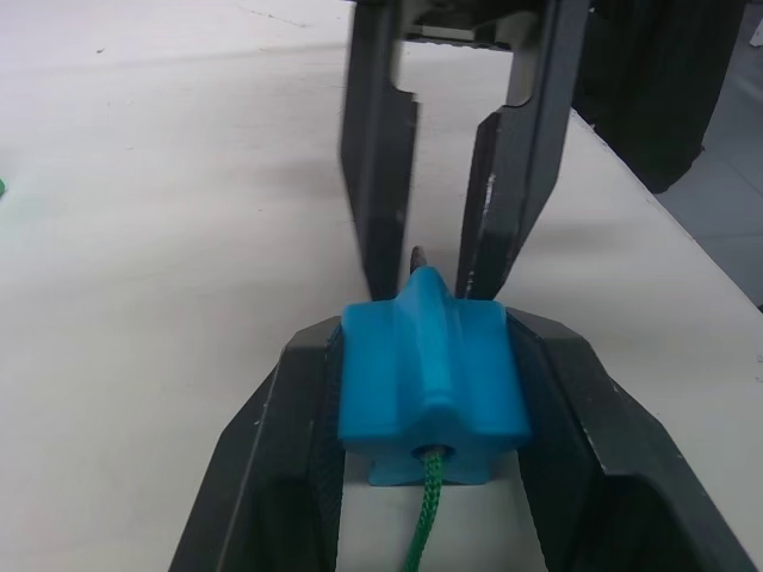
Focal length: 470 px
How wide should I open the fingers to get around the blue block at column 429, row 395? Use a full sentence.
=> The physical width of the blue block at column 429, row 395 comes out to 2.9 cm.
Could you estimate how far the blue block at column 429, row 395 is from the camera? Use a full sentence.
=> The blue block at column 429, row 395 appears at a camera distance of 6.7 cm.
